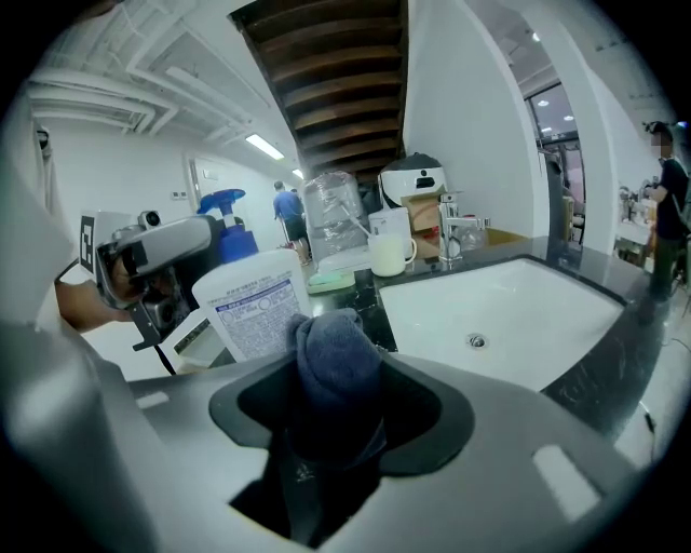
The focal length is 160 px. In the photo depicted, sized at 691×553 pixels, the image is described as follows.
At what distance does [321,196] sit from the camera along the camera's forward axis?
129.1 centimetres

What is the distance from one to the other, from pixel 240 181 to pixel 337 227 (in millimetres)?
2280

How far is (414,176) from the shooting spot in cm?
109.3

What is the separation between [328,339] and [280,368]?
3.2 centimetres

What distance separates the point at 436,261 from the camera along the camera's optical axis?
40.1 cm

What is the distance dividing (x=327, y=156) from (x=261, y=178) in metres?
2.013

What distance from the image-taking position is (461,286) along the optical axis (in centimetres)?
28.6

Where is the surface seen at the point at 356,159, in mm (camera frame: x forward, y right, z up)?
(2003, 201, 1578)

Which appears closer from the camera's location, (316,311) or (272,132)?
(316,311)

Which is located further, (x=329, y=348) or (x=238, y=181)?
(x=238, y=181)

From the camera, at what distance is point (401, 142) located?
164.0 cm

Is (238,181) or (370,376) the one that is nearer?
(370,376)

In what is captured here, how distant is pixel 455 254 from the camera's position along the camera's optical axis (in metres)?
0.376

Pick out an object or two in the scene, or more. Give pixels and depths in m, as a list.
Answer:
- dark grey-blue cloth (333,355): 0.083 m

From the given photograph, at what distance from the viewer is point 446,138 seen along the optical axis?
97.4cm

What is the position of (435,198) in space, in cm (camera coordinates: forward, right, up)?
(96.5, 63.4, 50.6)

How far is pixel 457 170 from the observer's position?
1.008 m

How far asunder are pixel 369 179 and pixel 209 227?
101.33 inches
